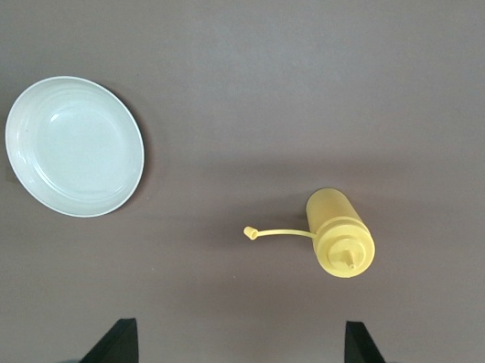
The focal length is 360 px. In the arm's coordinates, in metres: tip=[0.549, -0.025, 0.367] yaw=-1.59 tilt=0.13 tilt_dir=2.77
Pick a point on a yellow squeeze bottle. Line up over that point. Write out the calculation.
Yellow squeeze bottle: pixel (343, 244)
Spot straight below the gripper: (268, 183)
Gap right in the image ≈ 0.078 m
Gap up in the image ≈ -0.023 m
Image right, in the arm's axes = (cos(yaw), sin(yaw)) = (cos(-1.59), sin(-1.59)) = (-0.019, -1.000)
Image up, in the arm's axes = (-sin(yaw), cos(yaw)) = (1.000, -0.019)
Move = gap right · image right + gap up · image up = 0.078 · (-0.019, -1.000) + (-0.023) · (1.000, -0.019) = (-0.024, -0.078) m
Target = tip + move = (0.549, -0.025) + (-0.024, -0.078) = (0.525, -0.103) m
Distance to move = √((-0.024)² + (-0.078)²) = 0.082 m
Lined up already (within 0.02 m)? 0.082 ≥ 0.02, so no
